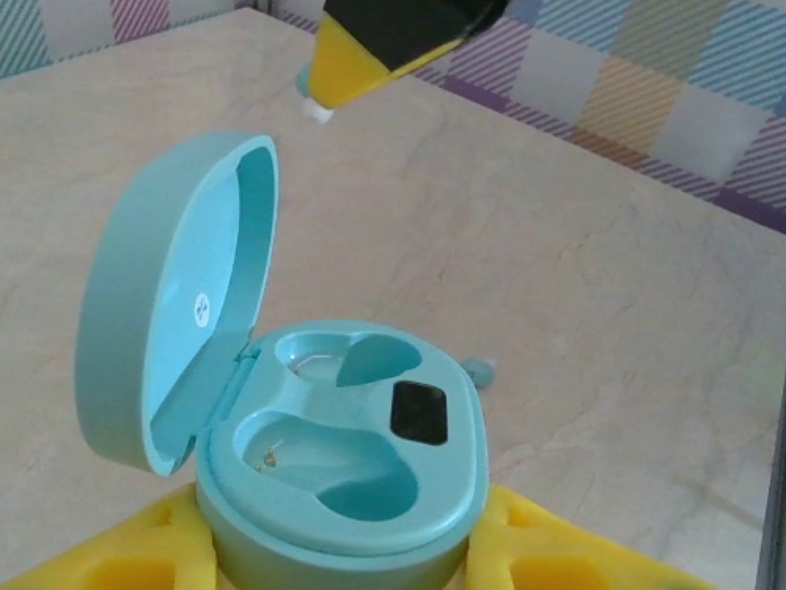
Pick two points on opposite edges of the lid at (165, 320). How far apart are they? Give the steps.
Physical span ≈ 4.5 cm
Edges: (123, 461), (222, 132)
Span in the image = √((222 - 123)² + (461 - 132)²) = 344 px
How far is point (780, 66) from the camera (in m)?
0.600
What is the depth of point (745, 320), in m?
0.486
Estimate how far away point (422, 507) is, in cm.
7.2
